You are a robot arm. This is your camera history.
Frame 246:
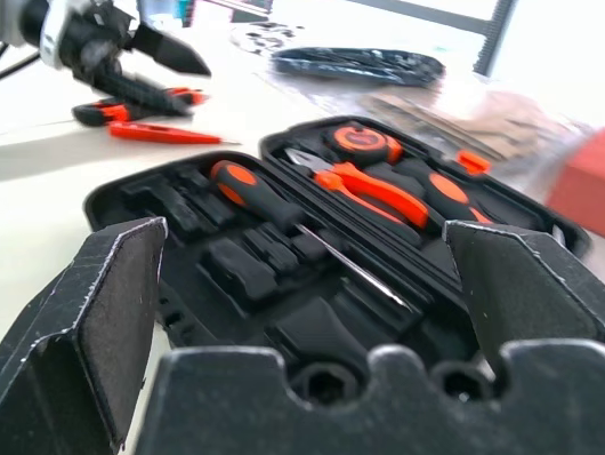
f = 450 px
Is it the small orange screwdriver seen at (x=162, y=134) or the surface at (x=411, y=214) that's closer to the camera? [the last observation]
the surface at (x=411, y=214)
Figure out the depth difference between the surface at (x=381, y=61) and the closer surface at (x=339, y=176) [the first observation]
0.230 meters
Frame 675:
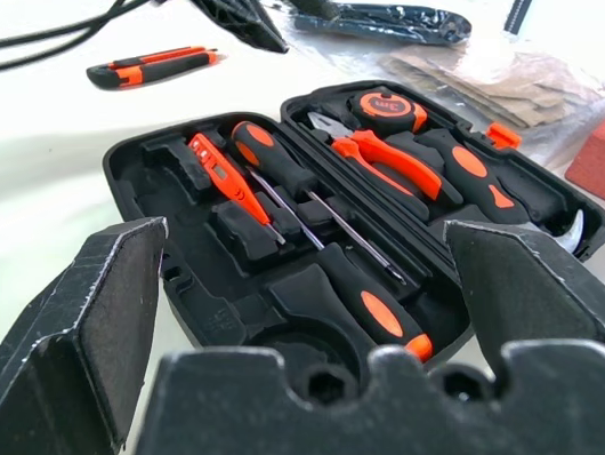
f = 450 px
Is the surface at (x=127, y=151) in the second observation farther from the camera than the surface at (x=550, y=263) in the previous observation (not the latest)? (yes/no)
yes
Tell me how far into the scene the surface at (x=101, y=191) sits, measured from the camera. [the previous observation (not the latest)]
0.298 meters
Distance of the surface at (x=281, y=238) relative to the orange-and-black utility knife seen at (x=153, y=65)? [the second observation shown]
0.284 meters
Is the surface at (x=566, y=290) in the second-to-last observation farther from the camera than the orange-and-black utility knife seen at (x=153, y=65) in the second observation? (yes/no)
no
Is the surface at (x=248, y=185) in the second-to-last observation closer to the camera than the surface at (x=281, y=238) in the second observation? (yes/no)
no
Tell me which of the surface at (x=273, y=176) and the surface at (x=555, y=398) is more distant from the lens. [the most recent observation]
the surface at (x=273, y=176)
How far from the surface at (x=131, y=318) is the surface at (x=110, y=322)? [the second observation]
0.009 meters
